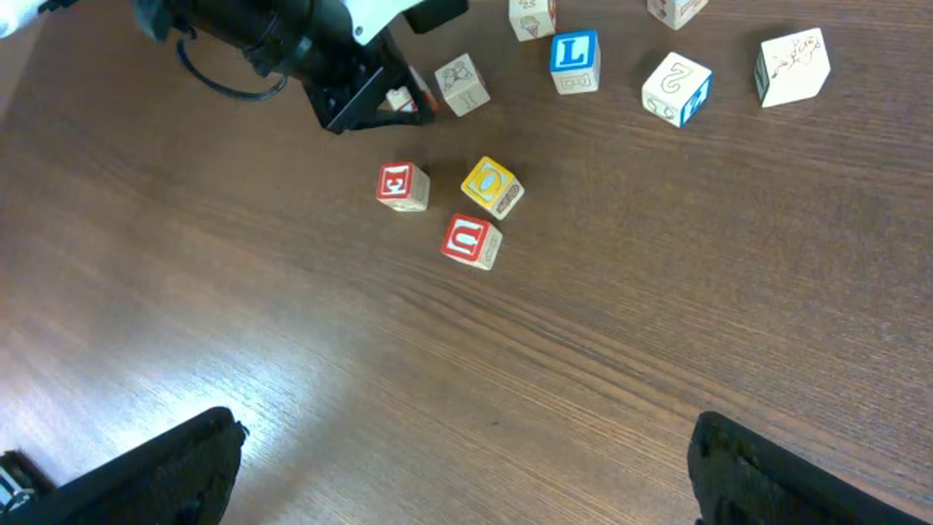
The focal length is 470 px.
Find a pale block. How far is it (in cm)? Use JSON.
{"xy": [678, 86], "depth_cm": 30.3}
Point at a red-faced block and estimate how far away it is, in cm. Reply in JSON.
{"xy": [474, 238], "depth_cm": 33.5}
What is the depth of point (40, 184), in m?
0.638
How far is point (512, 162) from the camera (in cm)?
37.1
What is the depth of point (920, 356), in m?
0.252
